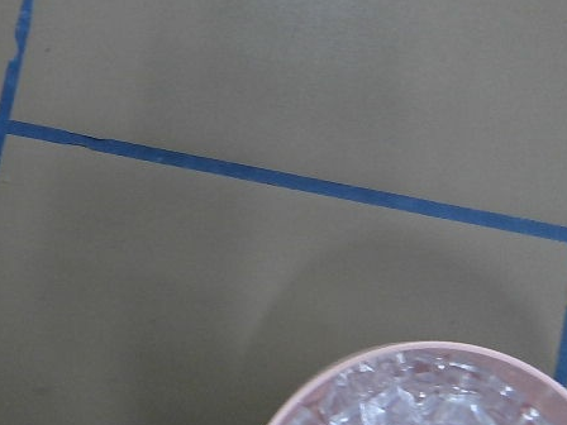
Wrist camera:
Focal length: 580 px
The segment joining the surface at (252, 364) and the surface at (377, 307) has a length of 92 millimetres.
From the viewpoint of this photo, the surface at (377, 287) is 399 millimetres away.
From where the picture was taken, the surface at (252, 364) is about 396 millimetres away.
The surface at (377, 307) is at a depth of 399 millimetres.
